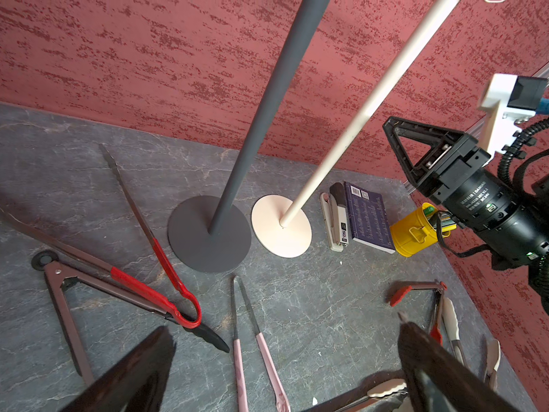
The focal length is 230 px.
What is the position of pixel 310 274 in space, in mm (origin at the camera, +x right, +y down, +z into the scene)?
(72, 125, 452)

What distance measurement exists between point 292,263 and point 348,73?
0.375 m

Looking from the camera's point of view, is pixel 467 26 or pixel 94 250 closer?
pixel 94 250

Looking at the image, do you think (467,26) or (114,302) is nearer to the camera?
(114,302)

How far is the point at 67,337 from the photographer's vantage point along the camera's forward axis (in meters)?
0.255

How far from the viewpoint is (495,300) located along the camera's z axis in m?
0.631

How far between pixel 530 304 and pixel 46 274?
3.231 feet

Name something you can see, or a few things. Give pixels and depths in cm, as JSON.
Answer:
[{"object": "dark book", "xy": [370, 217], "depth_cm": 62.5}, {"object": "stapler", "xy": [337, 225], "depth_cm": 50.9}]

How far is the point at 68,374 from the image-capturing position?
9.99 inches

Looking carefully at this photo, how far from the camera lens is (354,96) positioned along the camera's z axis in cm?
50.8

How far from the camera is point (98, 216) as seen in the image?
13.74 inches

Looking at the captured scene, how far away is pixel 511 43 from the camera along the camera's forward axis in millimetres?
475

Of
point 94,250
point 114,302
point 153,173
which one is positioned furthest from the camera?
point 153,173

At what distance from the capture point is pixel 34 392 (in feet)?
0.783

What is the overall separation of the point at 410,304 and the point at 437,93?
48.3 cm

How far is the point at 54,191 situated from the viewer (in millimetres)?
343

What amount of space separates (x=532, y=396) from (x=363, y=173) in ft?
2.252

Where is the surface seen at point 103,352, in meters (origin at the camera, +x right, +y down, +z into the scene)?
(-0.194, 0.155, 0.274)
